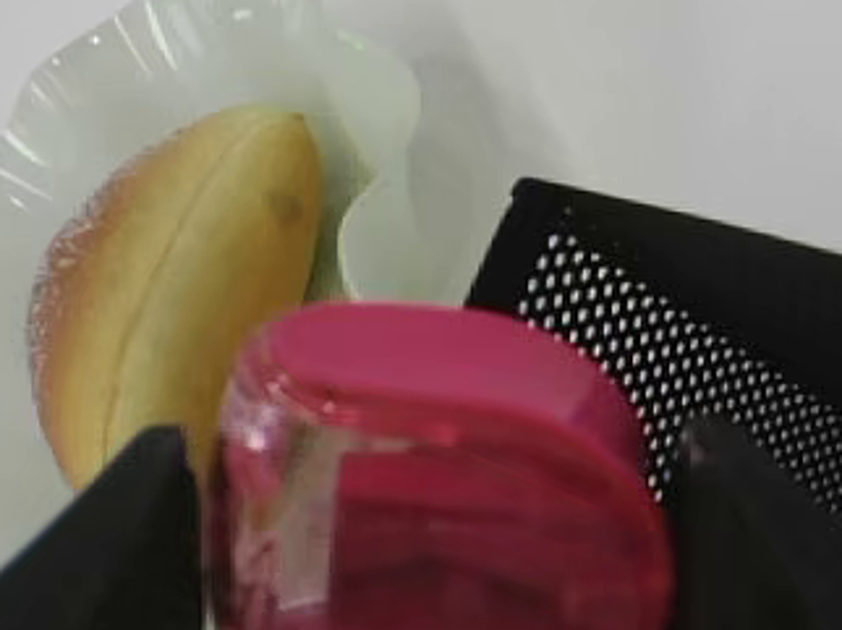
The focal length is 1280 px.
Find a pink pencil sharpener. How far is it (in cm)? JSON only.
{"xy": [445, 524], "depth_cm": 10.6}
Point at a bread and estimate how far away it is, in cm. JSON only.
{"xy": [173, 275], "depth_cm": 32.6}
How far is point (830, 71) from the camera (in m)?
0.283
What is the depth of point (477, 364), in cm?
11.0
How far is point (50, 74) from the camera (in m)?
0.413
